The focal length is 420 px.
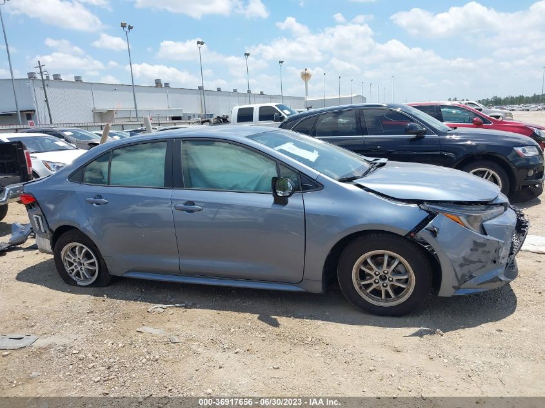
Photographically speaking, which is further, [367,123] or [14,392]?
[367,123]

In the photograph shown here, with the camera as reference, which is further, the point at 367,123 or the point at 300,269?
the point at 367,123

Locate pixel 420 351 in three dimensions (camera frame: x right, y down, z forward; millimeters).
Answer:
(1067, 1062, 3033)

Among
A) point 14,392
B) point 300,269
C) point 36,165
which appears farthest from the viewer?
point 36,165

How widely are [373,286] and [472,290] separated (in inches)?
30.0

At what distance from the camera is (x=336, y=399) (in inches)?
102

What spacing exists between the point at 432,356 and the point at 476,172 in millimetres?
4670

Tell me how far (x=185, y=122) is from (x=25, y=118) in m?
32.7

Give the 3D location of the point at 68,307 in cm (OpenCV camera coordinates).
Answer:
(-202, 102, 416)

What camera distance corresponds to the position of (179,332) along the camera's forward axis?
3.55 meters

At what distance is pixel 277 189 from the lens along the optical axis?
3.55m

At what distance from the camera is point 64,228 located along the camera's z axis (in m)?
4.59

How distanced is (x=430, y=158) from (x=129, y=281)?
4.96 meters

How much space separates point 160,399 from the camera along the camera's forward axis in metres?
2.70

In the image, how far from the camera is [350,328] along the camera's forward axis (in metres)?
3.41

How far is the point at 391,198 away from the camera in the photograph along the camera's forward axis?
11.2ft

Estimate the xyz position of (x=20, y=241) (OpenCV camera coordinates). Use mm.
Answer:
(-3624, 539, 6078)

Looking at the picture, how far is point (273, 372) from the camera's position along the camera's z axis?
2912mm

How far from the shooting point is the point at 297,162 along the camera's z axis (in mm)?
3734

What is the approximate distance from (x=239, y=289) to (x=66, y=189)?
2.15 metres

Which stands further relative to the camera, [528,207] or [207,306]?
[528,207]

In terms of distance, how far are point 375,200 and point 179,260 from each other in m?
1.92

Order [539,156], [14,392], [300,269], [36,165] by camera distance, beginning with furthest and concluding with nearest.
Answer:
[36,165] → [539,156] → [300,269] → [14,392]
